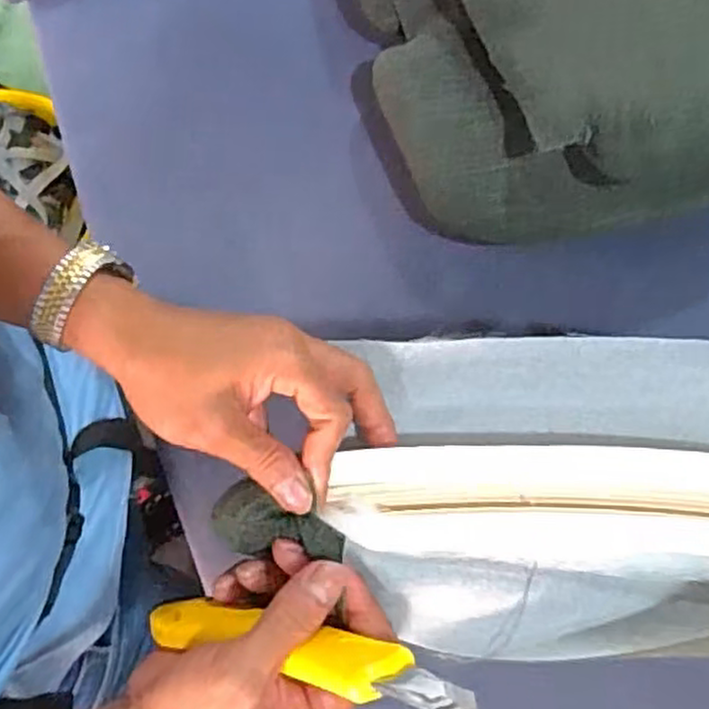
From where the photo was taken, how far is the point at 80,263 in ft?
1.08

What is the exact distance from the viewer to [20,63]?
1.00 m

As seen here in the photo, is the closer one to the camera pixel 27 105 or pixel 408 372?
pixel 408 372

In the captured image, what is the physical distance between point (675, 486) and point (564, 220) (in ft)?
0.87

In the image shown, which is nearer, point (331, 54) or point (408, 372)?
point (408, 372)

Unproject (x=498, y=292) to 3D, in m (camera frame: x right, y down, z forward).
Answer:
(0.121, -0.055, 0.624)

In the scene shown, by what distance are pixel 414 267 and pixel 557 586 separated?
32.6 centimetres

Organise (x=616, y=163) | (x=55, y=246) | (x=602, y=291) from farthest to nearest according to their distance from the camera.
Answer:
1. (x=602, y=291)
2. (x=616, y=163)
3. (x=55, y=246)

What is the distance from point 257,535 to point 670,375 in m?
0.23

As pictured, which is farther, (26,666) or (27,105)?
(27,105)

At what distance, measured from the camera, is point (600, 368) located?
0.40 meters

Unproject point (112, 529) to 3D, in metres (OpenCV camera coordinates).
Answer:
(-0.158, 0.111, 0.476)

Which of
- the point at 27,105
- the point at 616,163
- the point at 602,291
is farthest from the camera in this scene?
the point at 27,105

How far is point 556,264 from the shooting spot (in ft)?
2.02

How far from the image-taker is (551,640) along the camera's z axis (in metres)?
0.36

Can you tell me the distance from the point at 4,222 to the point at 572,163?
0.41 meters

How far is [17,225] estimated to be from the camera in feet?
1.06

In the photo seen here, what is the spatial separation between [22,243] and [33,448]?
11.2 cm

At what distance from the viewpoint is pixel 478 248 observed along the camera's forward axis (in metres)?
0.62

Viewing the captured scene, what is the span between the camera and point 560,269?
0.62 meters

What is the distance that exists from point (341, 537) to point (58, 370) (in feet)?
0.74

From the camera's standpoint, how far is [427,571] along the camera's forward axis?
35.8cm

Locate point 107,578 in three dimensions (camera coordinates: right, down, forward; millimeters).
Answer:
(-159, 141, 471)
